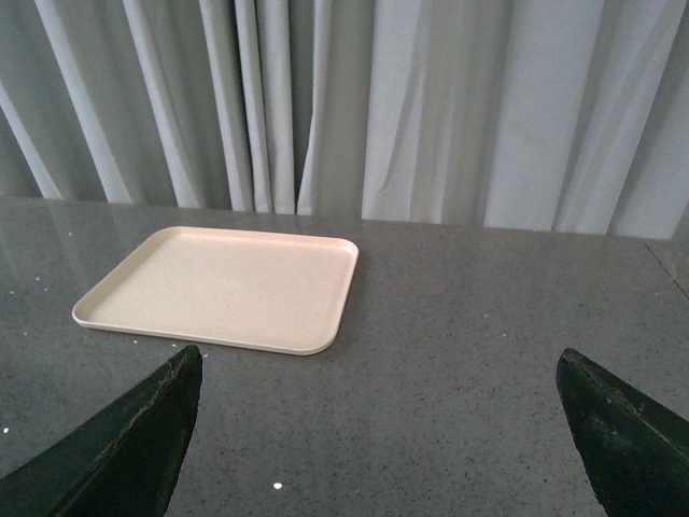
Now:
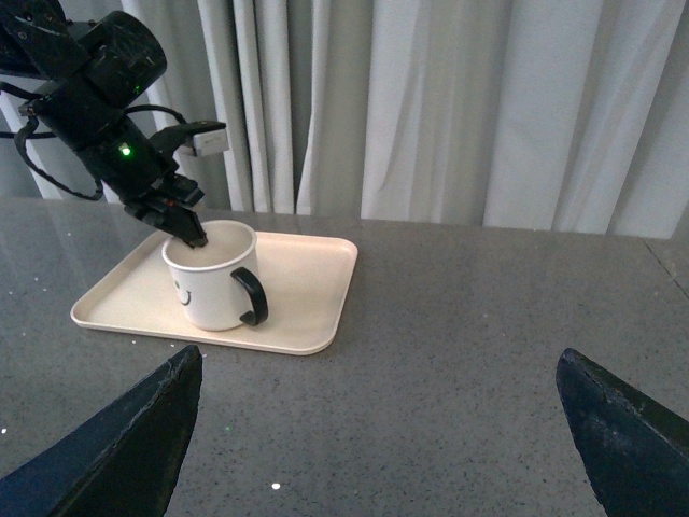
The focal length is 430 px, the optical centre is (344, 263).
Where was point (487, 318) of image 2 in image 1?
[487, 318]
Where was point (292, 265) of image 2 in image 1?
[293, 265]
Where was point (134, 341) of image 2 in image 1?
[135, 341]
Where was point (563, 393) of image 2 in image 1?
on the gripper
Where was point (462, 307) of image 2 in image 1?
[463, 307]
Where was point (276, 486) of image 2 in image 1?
[277, 485]
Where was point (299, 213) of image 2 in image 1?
[300, 214]
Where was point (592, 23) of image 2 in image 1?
[593, 24]
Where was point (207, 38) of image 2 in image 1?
[208, 38]
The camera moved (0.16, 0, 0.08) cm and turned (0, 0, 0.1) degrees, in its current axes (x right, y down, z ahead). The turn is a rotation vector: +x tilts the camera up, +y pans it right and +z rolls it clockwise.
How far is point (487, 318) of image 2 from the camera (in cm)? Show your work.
In image 1: (487, 318)
Lens distortion: small
With the camera's turn undone = (487, 318) rotated by (0, 0, -0.1) degrees = (487, 318)
Disparity in x = 487 − 487 = 0 px, too small to triangulate
Depth ≈ 48.8 cm
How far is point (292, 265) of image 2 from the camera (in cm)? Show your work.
In image 1: (293, 265)
Lens distortion: small
With the camera's turn undone = (293, 265) rotated by (0, 0, -0.1) degrees = (293, 265)
Disparity in x = 293 − 292 = 1 px, too small to triangulate
Depth ≈ 58.5 cm
